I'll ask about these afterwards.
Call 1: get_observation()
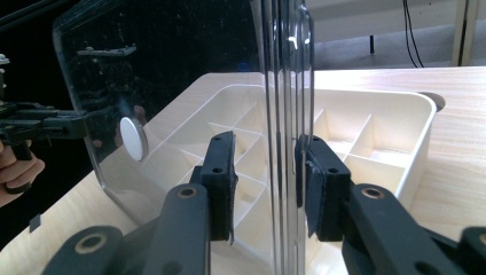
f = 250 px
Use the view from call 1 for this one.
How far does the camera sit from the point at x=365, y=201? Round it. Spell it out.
Seven centimetres
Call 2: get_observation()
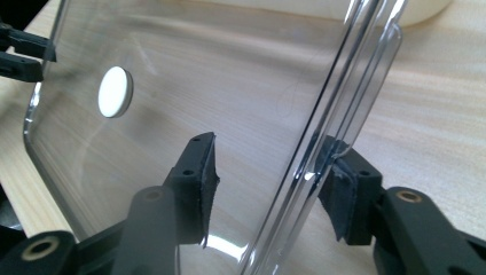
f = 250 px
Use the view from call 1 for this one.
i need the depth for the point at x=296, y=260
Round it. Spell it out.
Ten centimetres
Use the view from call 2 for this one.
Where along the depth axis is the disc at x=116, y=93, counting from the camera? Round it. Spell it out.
Twenty-two centimetres
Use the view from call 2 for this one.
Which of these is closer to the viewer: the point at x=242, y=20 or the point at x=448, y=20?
The point at x=448, y=20
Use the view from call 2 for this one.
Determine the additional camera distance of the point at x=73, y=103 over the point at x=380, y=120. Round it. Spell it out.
Thirteen centimetres
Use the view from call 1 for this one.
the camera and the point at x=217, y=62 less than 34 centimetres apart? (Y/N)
Y
